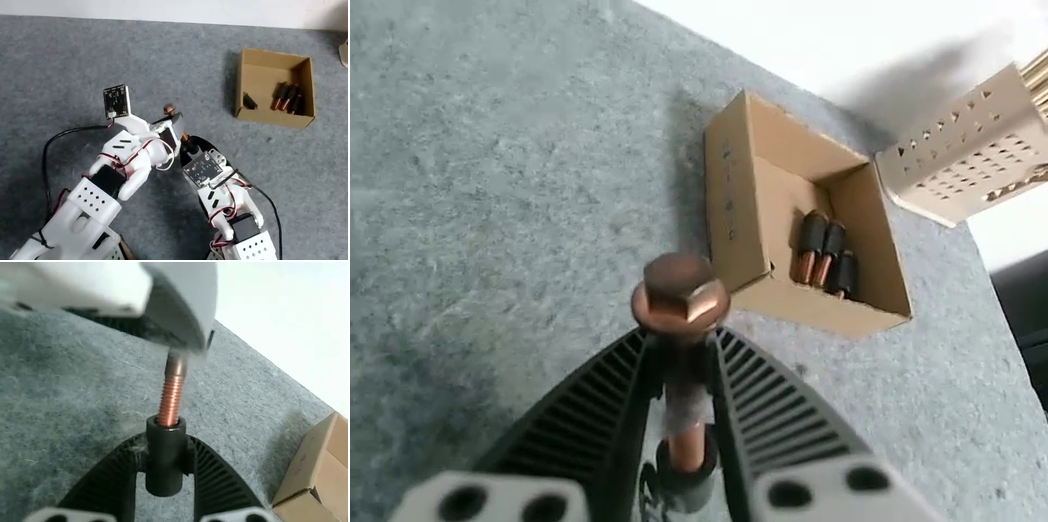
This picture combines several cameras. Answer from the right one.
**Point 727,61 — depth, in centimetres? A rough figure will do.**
I'd say 46 cm.

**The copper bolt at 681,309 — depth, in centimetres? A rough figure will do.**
I'd say 11 cm.

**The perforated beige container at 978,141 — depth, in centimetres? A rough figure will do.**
I'd say 48 cm.

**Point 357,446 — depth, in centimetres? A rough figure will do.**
I'd say 18 cm.

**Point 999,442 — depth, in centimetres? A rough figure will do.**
I'd say 46 cm.

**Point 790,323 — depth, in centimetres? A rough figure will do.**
I'd say 36 cm.

